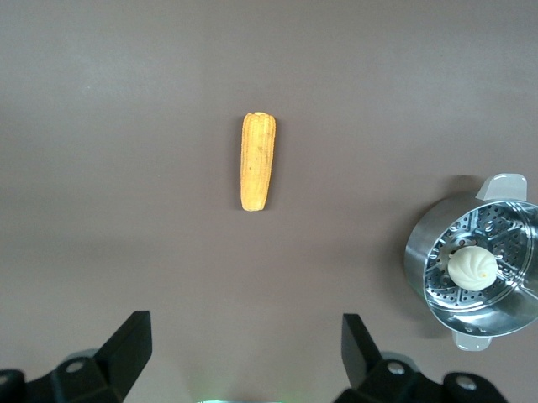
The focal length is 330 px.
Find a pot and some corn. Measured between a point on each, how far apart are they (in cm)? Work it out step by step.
Pot: pixel (496, 220), depth ≈ 57.9 cm
Corn: pixel (258, 123), depth ≈ 49.1 cm
Difference in the image plane ≈ 45.0 cm
Depth difference = 57.9 - 49.1 = 8.8 cm
Straight-line distance = sqrt(difference in the image plane^2 + depth difference^2) = sqrt(45.0^2 + 8.8^2) = 45.9 cm
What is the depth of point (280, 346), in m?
0.64
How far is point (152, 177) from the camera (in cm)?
55.1
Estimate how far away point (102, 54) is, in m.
0.50
